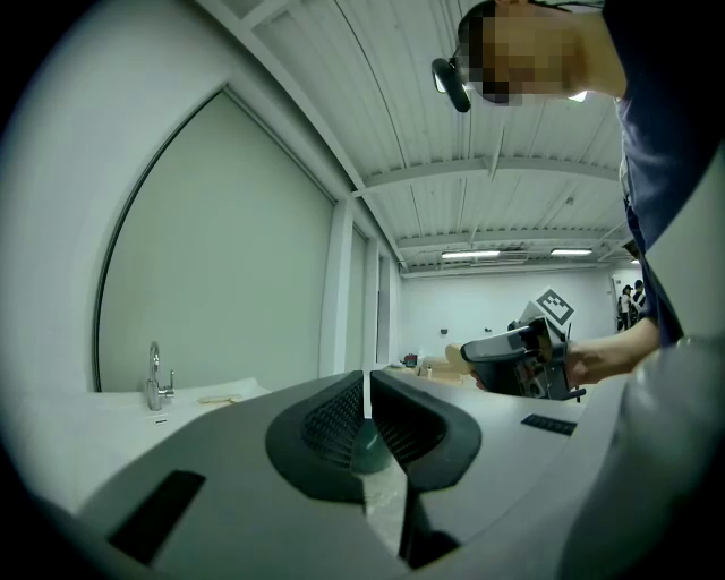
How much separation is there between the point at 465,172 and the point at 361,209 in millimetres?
1364

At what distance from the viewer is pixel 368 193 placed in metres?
1.95

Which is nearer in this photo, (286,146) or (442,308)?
(286,146)

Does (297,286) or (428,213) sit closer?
(297,286)

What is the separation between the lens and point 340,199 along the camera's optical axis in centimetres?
191.7

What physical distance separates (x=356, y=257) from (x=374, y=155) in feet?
4.41

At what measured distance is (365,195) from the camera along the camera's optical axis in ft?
6.56

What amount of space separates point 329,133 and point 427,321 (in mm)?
4322

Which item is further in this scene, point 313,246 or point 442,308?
point 442,308

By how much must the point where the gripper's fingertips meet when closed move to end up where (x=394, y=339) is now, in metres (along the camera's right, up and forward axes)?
(0.703, -1.101, 3.587)

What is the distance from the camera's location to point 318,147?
1301mm

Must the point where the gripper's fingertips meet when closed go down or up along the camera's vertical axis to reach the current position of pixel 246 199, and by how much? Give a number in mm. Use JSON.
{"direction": "up", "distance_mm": 616}

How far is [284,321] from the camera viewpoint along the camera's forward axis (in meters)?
1.20

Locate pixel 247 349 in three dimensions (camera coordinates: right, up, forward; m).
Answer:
(-0.700, -0.374, 0.887)

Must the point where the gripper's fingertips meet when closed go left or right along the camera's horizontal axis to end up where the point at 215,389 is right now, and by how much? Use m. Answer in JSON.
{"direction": "left", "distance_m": 0.651}

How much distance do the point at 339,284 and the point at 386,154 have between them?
152.6 centimetres

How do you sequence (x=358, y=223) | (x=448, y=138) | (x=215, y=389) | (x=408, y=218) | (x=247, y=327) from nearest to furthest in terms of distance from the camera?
1. (x=215, y=389)
2. (x=247, y=327)
3. (x=448, y=138)
4. (x=358, y=223)
5. (x=408, y=218)

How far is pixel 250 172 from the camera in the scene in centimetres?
89.7

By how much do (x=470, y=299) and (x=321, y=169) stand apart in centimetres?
435.5

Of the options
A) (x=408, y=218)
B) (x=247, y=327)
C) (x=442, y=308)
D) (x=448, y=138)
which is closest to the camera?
(x=247, y=327)

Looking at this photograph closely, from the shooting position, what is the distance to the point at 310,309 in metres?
1.50

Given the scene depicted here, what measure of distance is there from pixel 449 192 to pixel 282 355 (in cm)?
273.1

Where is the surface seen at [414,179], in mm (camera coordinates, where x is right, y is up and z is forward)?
(574, 1223, 1692)

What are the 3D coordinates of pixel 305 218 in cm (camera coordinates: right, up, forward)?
(-52.9, 64.2, 145.7)

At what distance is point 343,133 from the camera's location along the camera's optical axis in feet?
4.39

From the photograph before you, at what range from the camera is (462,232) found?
3021 millimetres

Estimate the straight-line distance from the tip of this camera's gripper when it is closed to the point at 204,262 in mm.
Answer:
1009
